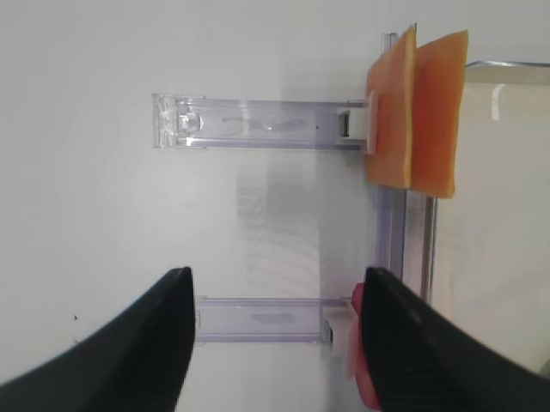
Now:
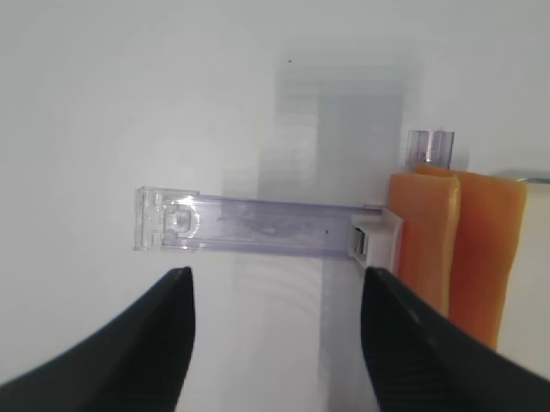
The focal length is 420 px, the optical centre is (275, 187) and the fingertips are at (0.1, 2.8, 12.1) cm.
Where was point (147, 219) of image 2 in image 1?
[162, 121]
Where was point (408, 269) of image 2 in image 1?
[382, 138]
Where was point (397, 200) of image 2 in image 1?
[373, 84]
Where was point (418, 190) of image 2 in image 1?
[386, 60]
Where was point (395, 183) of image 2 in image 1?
[371, 72]
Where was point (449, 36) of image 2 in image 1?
out of view
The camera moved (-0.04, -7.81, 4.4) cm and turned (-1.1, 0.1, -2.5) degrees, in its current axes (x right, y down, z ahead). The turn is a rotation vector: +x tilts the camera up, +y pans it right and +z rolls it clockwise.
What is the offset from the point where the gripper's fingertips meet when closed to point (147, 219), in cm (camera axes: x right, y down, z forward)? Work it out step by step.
Same point in image 1: (162, 121)
Lens distortion: small
Corrected for the turn = (162, 121) rotated by (1.1, -0.1, 2.5) degrees = (164, 108)
Disparity in y = 108 - 219 = -111 px
Pixels from centre = 108 - 187 = -79 px
Depth = (focal length * move down - pixels from centre * move ahead) / disparity = (420 * (-7.81) - (-79) * 4.4) / (-111) = (-3280.2 - (-347.6)) / (-111) = -2932.6 / (-111) = 26.4 cm
Right of the camera = (x - centre x) * depth / focal length = (147 - 275) * 26.4 / 420 = -8.0 cm
Down from the camera = (y - centre y) * depth / focal length = (219 - 187) * 26.4 / 420 = 2.0 cm
From the fingertips = (right, down, depth) - fingertips = (-8.0, 2.0, 26.4) - (0.1, 2.8, 12.1) = (-8.1, -0.8, 14.3) cm
If I closed now, would that point be between the fingertips? no
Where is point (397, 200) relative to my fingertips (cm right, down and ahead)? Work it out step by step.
Same point in image 1: (373, 84)
Lens distortion: small
Corrected for the turn = (373, 84) rotated by (1.1, -0.1, 2.5) degrees = (377, 80)
Disparity in y = 80 - 200 = -120 px
Pixels from centre = 80 - 187 = -107 px
Depth = (focal length * move down - pixels from centre * move ahead) / disparity = (420 * (-7.81) - (-107) * 4.4) / (-120) = (-3280.2 - (-470.8)) / (-120) = -2809.4 / (-120) = 23.4 cm
Right of the camera = (x - centre x) * depth / focal length = (397 - 275) * 23.4 / 420 = 6.8 cm
Down from the camera = (y - centre y) * depth / focal length = (200 - 187) * 23.4 / 420 = 0.7 cm
From the fingertips = (right, down, depth) - fingertips = (6.8, 0.7, 23.4) - (0.1, 2.8, 12.1) = (6.7, -2.1, 11.3) cm
If I closed now, would that point be between the fingertips? no
